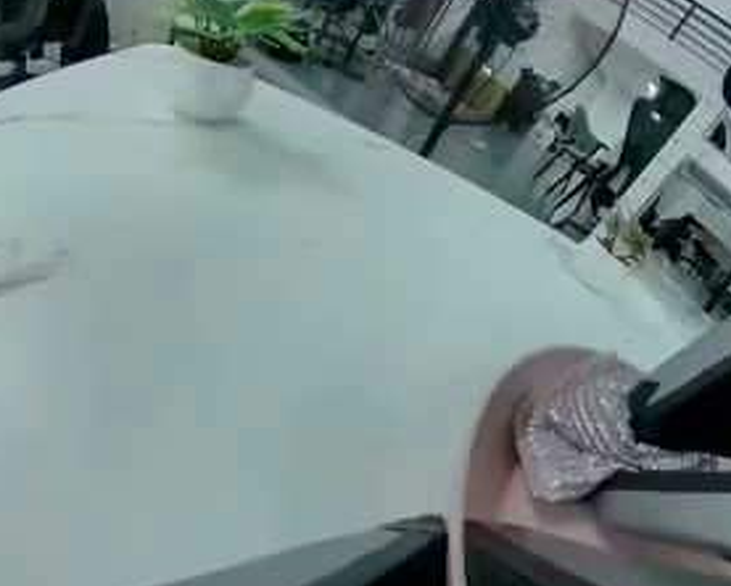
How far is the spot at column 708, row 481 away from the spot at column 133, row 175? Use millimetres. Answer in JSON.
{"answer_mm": 280}

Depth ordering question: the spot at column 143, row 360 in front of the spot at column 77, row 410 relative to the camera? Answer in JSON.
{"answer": false}

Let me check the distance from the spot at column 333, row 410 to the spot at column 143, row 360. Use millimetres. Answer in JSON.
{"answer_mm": 66}

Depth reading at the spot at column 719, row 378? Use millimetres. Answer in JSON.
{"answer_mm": 106}

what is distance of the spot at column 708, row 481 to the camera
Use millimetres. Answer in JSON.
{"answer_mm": 92}

